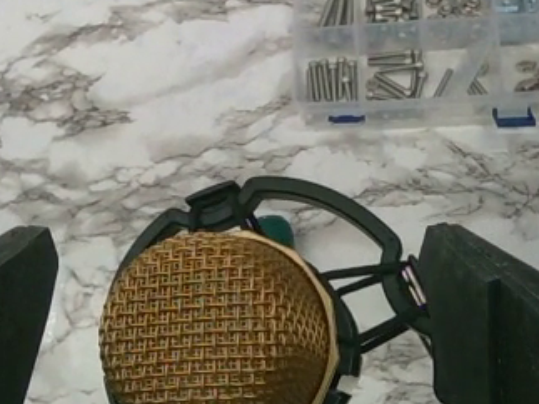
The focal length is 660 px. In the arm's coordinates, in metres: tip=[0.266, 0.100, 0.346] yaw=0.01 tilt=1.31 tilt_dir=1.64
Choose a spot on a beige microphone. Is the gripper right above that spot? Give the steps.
Beige microphone: at (219, 356)
Spot straight below the gripper: (236, 242)
Error right in the picture ≈ 0.002 m
Error up in the picture ≈ -0.027 m
Picture right, in the arm's axes = (cos(yaw), sin(yaw)) = (cos(0.01), sin(0.01)) = (1.000, 0.010)
Picture up, in the arm's axes = (-sin(yaw), cos(yaw)) = (-0.010, 1.000)
Move = error right × picture right + error up × picture up = 0.002 × (1.000, 0.010) + (-0.027) × (-0.010, 1.000) = (0.002, -0.027) m
New position = tip + move = (0.266, 0.100) + (0.002, -0.027) = (0.268, 0.073) m
Distance to move = √(0.002² + (-0.027)²) = 0.027 m
Lined up (within 0.02 m)? 0.027 ≥ 0.02, so no
